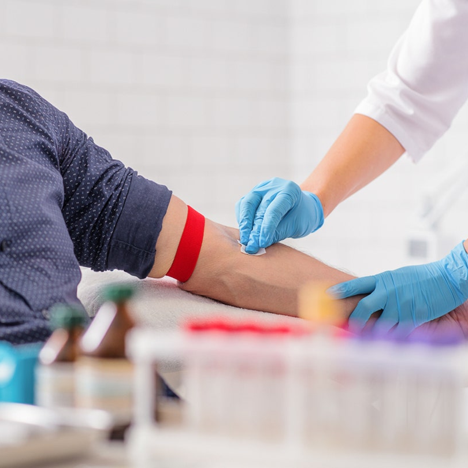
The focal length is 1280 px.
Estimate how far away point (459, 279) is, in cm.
147.6
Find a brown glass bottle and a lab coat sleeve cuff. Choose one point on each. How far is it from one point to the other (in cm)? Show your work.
Brown glass bottle: pixel (108, 359), depth ≈ 97.9 cm
Lab coat sleeve cuff: pixel (392, 126), depth ≈ 169.4 cm
Gap across the image ≈ 41.9 cm
Depth gap = 169.4 - 97.9 = 71.5 cm
Distance = sqrt(gap across the image^2 + depth gap^2) = sqrt(41.9^2 + 71.5^2) = 82.9 cm
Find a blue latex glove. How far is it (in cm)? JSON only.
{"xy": [413, 292], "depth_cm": 148.3}
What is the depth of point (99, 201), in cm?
148.6
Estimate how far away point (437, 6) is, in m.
1.611
